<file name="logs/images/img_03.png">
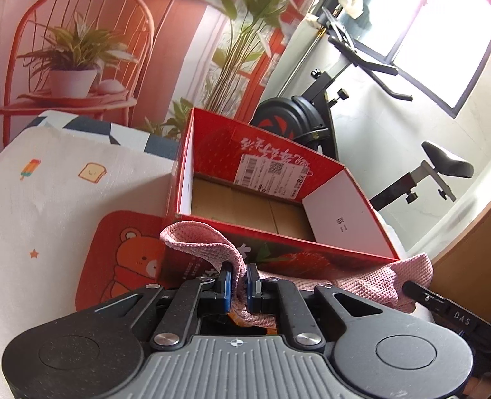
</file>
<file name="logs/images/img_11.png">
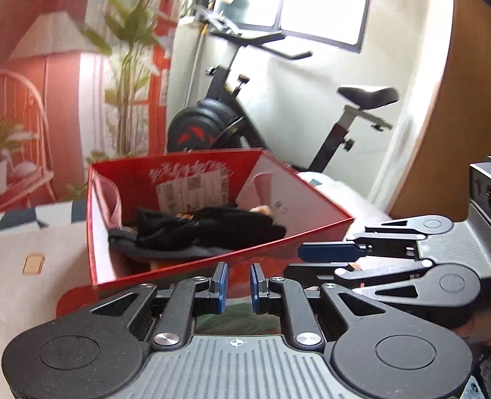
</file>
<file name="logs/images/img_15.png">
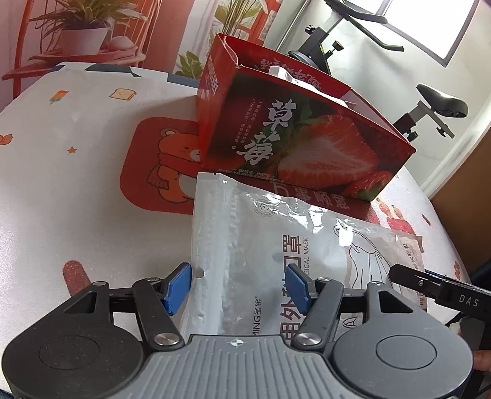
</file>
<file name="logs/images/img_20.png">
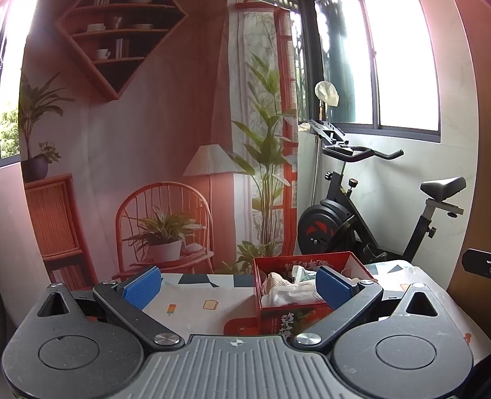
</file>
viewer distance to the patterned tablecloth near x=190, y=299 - 0.686 m.
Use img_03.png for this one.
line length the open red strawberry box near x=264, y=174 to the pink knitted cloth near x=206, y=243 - 0.300 m.
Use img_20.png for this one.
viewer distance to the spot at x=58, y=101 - 0.604 m.
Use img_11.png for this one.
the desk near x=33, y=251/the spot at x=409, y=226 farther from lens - The desk near x=33, y=251.
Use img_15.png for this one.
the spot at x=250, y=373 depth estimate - 0.045 m.
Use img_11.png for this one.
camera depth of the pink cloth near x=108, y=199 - 0.285 m.
